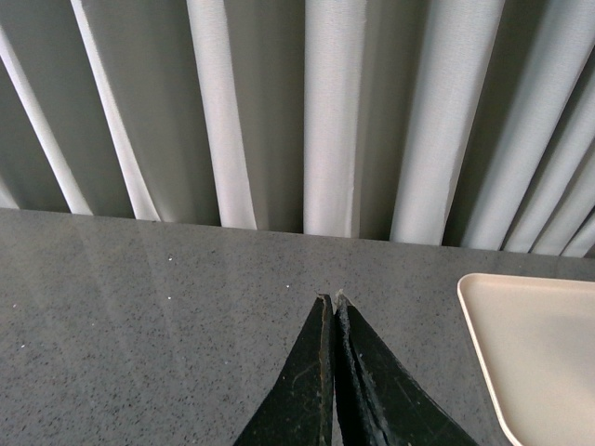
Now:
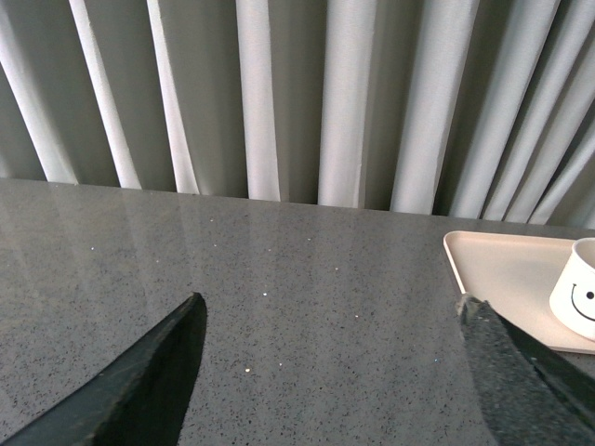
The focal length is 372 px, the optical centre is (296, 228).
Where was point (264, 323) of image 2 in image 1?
[216, 429]
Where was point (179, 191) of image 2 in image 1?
[137, 218]
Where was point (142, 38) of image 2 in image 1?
[72, 34]
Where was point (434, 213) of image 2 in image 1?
[445, 243]
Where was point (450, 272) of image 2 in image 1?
[467, 336]
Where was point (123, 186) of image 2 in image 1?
[72, 211]
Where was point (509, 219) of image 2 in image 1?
[537, 251]
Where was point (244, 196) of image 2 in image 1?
[216, 223]
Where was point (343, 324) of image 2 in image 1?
hidden
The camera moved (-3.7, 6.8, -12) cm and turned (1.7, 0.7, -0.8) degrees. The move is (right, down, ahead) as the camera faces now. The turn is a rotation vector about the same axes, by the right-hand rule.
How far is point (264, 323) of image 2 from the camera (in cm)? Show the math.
In image 1: (216, 429)
Lens distortion: small
Corrected for the turn = (216, 429) rotated by (-1.7, -0.7, 0.8) degrees = (207, 443)
Shift in y = 443 - 323 = 120 px
Pixels from centre = 443 - 228 = 215 px
Depth = (focal length * move down - pixels from centre * move ahead) / shift = (372 * 6.8 - 215 * (-12)) / 120 = (2529.6 - (-2580)) / 120 = 5109.6 / 120 = 42.6 cm
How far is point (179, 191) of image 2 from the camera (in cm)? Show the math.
In image 1: (137, 218)
Lens distortion: small
Corrected for the turn = (137, 218) rotated by (-1.7, -0.7, 0.8) degrees = (132, 227)
Shift in x = 132 - 179 = -47 px
Pixels from centre = 132 - 296 = -164 px
Depth = (focal length * move right - pixels from centre * move ahead) / shift = (372 * (-3.7) - (-164) * (-12)) / (-47) = (-1376.4 - 1968) / (-47) = -3344.4 / (-47) = 71.2 cm
